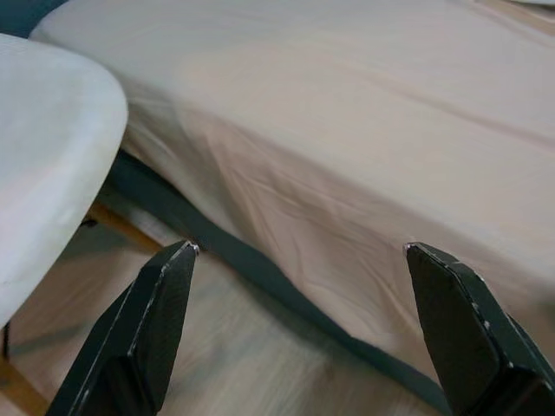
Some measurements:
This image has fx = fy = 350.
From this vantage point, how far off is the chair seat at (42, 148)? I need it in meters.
0.287 m.
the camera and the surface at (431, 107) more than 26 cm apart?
Yes.
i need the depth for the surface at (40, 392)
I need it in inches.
21.6 in.
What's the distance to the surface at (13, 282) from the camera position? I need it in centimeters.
23.5 cm.
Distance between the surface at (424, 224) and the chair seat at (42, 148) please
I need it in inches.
12.4 in.
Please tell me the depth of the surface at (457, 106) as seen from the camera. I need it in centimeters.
35.6 cm.
